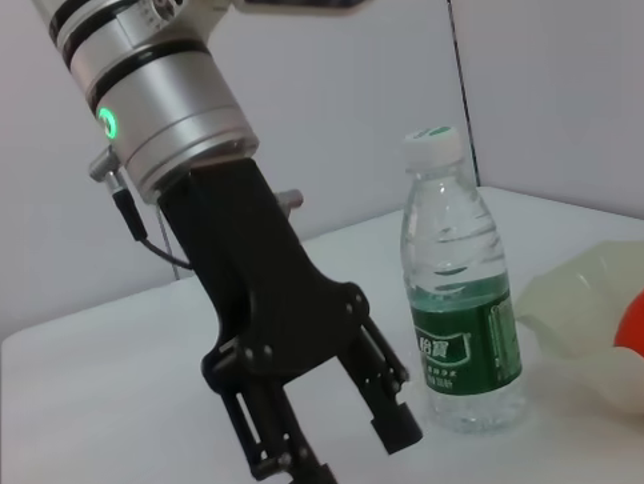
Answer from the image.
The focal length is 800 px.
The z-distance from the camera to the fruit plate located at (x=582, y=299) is 53.2 centimetres.
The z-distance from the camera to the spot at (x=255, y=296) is 33.6 centimetres.
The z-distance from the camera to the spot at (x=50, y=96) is 86.5 centimetres.
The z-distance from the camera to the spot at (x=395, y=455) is 46.3 centimetres.
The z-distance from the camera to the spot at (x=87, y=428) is 59.8 centimetres.
